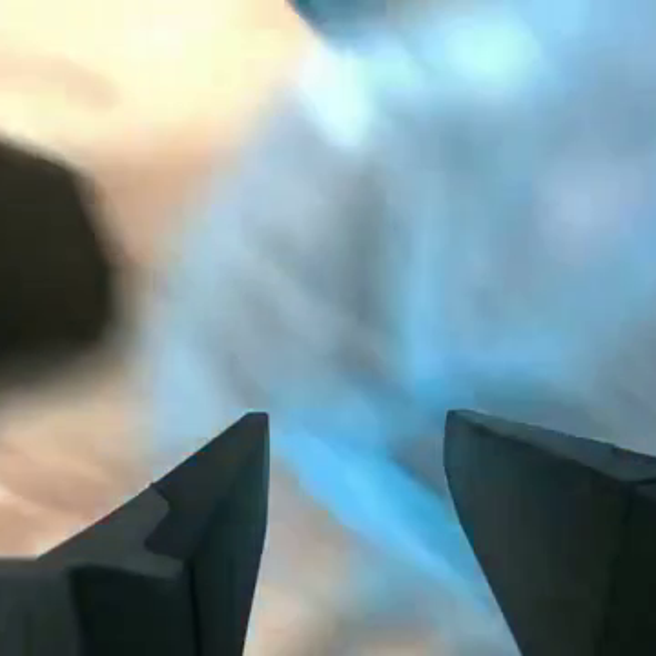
[request] fingers to the blurred bag seen at 573,219 how far
Report lengths in cm. A rough figure will do. Just the number.
[reply] 18
